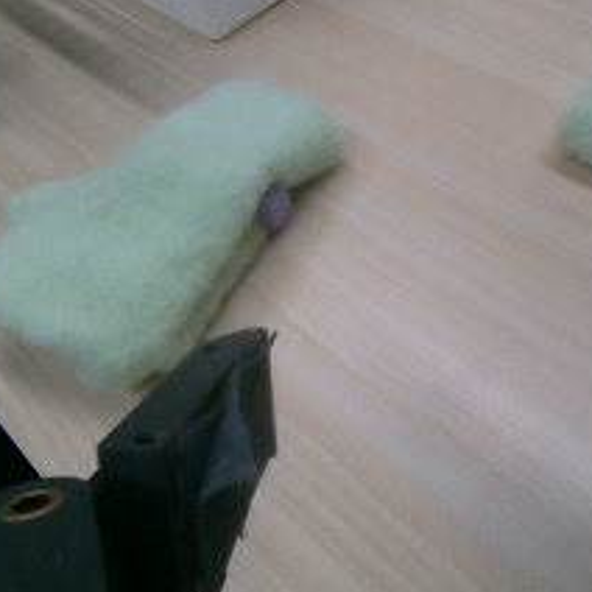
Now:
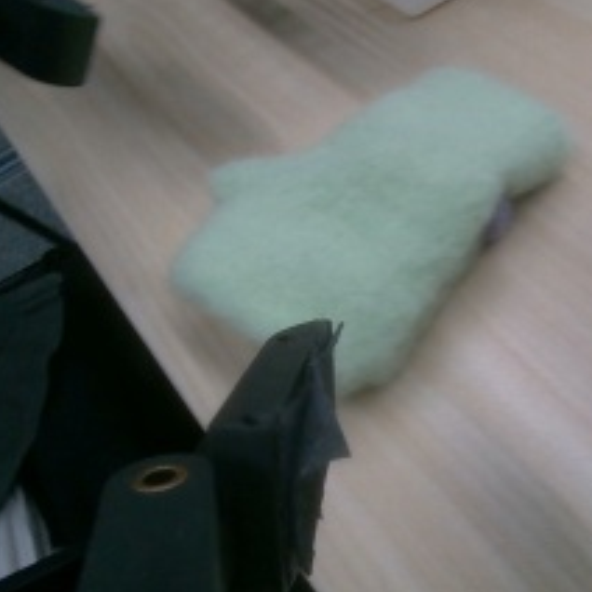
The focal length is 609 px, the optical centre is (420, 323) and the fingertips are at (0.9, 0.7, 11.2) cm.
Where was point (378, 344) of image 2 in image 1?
[150, 331]
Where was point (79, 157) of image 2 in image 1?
out of view
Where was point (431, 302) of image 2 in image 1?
[206, 289]
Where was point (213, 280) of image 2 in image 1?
out of view
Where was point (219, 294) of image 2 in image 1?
out of view
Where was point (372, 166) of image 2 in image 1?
[145, 173]
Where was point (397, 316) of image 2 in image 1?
[168, 304]
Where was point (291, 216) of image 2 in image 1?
[70, 228]
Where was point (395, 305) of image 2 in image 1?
[165, 295]
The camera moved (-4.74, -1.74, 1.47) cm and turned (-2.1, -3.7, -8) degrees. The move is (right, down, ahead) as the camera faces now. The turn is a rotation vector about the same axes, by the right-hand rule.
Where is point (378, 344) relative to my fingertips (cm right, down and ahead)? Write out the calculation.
Match in image 1: (150, 331)
Lens distortion: small
Without the rotation = (150, 331) rotated by (2.1, 3.7, 8) degrees = (198, 275)
Disparity in x = 198 - 378 = -180 px
Pixels from centre = 198 - 420 = -222 px
Depth = (focal length * move right - pixels from centre * move ahead) / disparity = (609 * (-4.74) - (-222) * 1.47) / (-180) = (-2886.66 - (-326.34)) / (-180) = -2560.32 / (-180) = 14.2 cm
Right of the camera = (x - centre x) * depth / focal length = (378 - 420) * 14.2 / 609 = -1.0 cm
Down from the camera = (y - centre y) * depth / focal length = (344 - 323) * 14.2 / 609 = 0.5 cm
From the fingertips = (right, down, depth) - fingertips = (-1.0, 0.5, 14.2) - (0.9, 0.7, 11.2) = (-1.9, -0.2, 3.0) cm
Would the fingertips close on that exact spot? no
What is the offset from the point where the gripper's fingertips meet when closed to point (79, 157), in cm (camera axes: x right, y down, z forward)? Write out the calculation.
Match in image 1: out of view, so can't triangulate
Depth: about 21.7 cm
Right of the camera: about -12.3 cm
Down from the camera: about -6.0 cm
From the fingertips = (right, down, depth) - fingertips = (-12.3, -6.0, 21.7) - (0.9, 0.7, 11.2) = (-13.2, -6.7, 10.5) cm
Would the fingertips close on that exact spot? no
